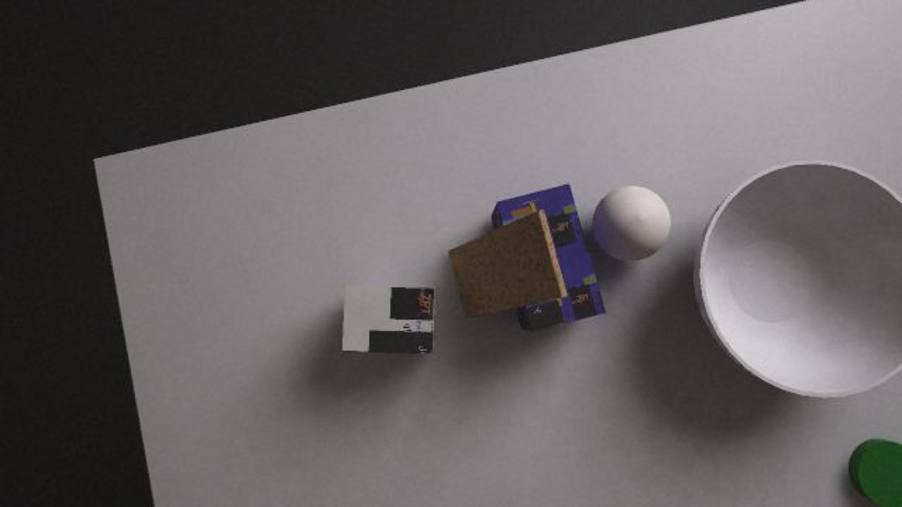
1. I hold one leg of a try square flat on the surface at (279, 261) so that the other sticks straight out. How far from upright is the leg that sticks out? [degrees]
0°
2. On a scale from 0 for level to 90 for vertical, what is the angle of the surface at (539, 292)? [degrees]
61°
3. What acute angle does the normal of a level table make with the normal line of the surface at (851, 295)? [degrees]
46°
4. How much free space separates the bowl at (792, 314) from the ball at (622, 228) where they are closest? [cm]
2.3 cm
